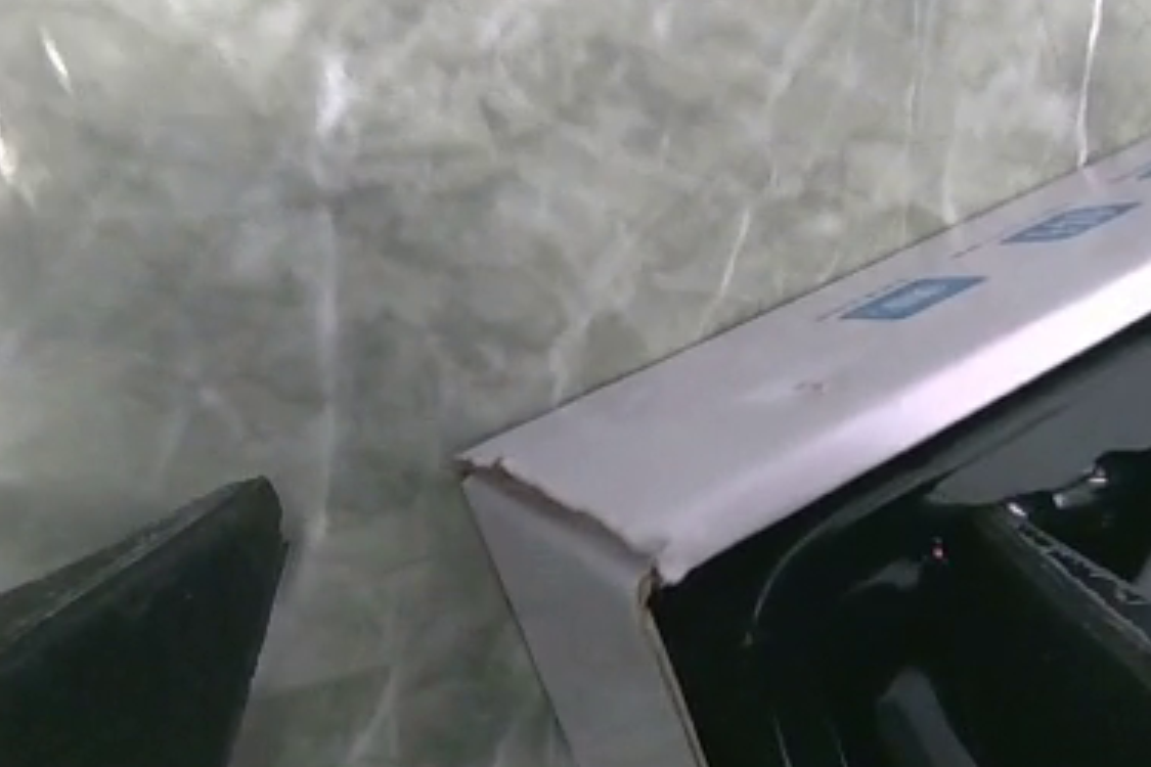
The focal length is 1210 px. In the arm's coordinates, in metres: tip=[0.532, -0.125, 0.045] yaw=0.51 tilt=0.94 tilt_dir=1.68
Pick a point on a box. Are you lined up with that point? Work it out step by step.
Box: at (587, 486)
Going straight down, the gripper lands at: (607, 521)
Error right in the image ≈ -0.009 m
Error up in the image ≈ 0.006 m
Image right, in the arm's axes = (cos(yaw), sin(yaw)) = (cos(0.51), sin(0.51)) = (0.873, 0.488)
Image up, in the arm's axes = (-sin(yaw), cos(yaw)) = (-0.488, 0.873)
Move = error right × image right + error up × image up = -0.009 × (0.873, 0.488) + 0.006 × (-0.488, 0.873) = (-0.011, 0.001) m
Target = tip + move = (0.532, -0.125) + (-0.011, 0.001) = (0.521, -0.124) m
Distance to move = √((-0.011)² + 0.001²) = 0.011 m
Lined up (within 0.02 m)? 0.011 < 0.02, so yes
